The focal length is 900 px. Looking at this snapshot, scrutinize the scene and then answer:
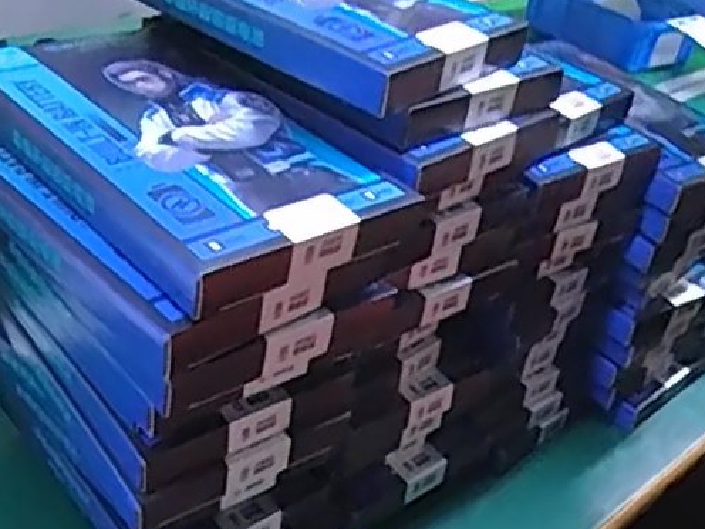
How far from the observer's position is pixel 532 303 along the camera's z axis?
1.510ft

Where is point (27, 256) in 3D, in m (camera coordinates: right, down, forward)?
(-0.134, -0.003, 0.365)

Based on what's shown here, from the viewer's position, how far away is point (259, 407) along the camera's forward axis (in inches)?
13.09

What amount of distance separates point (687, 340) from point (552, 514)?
0.522 feet

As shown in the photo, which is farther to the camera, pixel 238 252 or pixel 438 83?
pixel 438 83

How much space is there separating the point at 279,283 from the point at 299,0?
124 mm

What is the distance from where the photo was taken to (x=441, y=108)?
1.097 ft

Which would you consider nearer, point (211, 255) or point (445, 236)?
point (211, 255)

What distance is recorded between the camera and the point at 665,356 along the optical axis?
0.572 m

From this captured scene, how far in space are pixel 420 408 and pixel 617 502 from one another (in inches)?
6.01

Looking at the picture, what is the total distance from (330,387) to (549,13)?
93.4 cm

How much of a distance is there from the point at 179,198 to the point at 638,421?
1.277 ft

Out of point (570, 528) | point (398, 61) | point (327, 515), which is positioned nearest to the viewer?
point (398, 61)

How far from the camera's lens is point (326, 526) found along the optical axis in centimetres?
43.6

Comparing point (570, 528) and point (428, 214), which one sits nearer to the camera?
point (428, 214)

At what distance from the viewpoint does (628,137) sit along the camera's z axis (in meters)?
0.454

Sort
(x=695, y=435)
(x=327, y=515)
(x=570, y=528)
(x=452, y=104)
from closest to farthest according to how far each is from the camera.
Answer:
(x=452, y=104), (x=327, y=515), (x=570, y=528), (x=695, y=435)

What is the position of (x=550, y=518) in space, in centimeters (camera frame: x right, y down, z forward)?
(10.6, 13.6, 49.2)

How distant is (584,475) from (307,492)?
190 mm

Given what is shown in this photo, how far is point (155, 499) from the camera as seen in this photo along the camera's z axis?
316 millimetres

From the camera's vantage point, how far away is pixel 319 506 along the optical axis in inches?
16.88

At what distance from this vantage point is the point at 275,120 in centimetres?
33.9

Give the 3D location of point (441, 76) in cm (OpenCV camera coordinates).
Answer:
(3.2, -6.7, 32.4)
